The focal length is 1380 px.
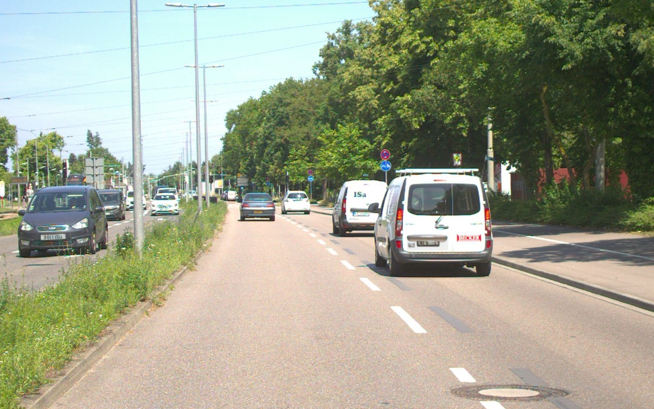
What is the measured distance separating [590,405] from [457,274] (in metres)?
15.2

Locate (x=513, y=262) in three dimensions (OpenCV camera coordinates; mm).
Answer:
(3754, 1153, 27877)

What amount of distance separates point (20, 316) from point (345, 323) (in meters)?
3.93

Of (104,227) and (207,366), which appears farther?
(104,227)

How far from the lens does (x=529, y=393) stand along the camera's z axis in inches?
411

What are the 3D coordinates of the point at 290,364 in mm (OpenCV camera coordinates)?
(-312, 1365, 11906)

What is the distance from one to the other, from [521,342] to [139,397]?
16.0ft

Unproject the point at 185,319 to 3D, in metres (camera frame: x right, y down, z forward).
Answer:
(-1.64, 1.33, 15.99)

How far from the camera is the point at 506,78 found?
48680 millimetres

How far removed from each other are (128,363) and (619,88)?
95.1ft

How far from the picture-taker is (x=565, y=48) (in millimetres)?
37023

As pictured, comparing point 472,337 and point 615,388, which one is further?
point 472,337

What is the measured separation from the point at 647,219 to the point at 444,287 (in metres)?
17.2

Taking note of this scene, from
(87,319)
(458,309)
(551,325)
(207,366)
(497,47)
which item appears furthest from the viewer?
(497,47)

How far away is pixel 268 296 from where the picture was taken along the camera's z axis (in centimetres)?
1943

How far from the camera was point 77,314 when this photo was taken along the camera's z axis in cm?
1390

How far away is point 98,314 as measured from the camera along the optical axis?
1417cm

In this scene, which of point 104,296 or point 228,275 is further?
point 228,275

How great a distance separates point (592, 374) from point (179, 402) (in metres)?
3.57

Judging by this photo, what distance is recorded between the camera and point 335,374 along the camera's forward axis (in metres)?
11.4

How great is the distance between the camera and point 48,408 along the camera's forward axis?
9.15 metres

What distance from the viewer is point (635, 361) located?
12168 mm

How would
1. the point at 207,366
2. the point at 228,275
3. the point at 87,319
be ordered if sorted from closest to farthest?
the point at 207,366 < the point at 87,319 < the point at 228,275
